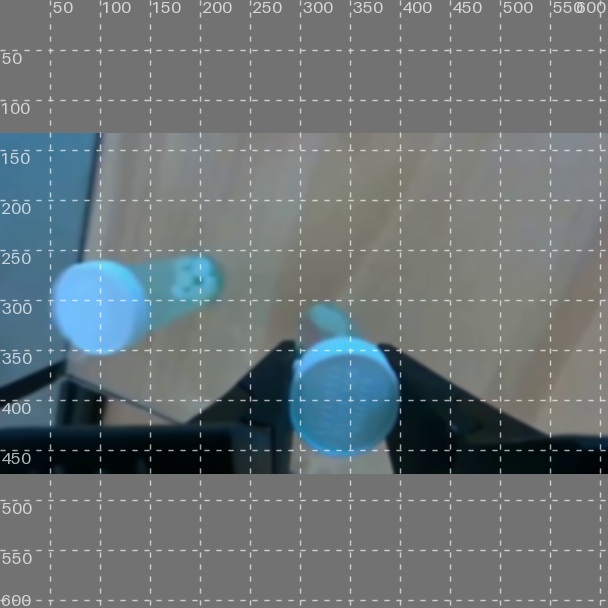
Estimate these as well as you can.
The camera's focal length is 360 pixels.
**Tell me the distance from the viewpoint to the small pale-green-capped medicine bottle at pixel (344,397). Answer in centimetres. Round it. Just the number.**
8

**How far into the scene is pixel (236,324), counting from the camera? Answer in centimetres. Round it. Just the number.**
16

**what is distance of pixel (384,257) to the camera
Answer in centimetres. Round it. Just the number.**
14

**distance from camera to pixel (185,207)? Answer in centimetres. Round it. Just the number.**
15

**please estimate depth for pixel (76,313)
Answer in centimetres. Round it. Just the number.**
10

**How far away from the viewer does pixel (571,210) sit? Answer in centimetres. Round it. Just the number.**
12

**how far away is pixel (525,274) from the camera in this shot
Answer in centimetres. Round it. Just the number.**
13

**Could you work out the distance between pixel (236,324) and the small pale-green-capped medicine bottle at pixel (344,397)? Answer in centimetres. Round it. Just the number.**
9

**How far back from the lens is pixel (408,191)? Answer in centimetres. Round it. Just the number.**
13

